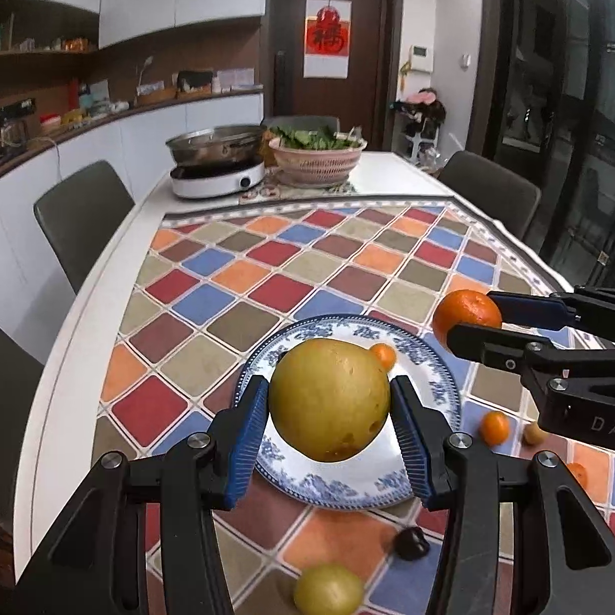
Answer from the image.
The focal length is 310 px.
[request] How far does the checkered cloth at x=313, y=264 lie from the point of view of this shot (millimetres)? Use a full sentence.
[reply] The checkered cloth at x=313, y=264 lies at roughly 464 mm from the camera.
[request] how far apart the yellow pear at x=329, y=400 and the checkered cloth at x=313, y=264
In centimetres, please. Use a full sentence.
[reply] The Euclidean distance from the yellow pear at x=329, y=400 to the checkered cloth at x=313, y=264 measures 37.9 cm.
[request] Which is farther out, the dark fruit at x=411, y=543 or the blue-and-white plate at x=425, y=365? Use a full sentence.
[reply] Seen from the camera, of the dark fruit at x=411, y=543 and the blue-and-white plate at x=425, y=365 the further one is the blue-and-white plate.
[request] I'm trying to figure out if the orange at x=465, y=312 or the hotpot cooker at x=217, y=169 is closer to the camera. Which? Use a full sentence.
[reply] Between the hotpot cooker at x=217, y=169 and the orange at x=465, y=312, the nearer to the camera turns out to be the orange.
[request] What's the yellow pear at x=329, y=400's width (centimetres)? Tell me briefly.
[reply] The yellow pear at x=329, y=400 is approximately 4.4 cm in width.
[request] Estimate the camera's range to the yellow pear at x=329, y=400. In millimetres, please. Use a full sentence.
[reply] The estimated depth of the yellow pear at x=329, y=400 from the camera is 97 mm.
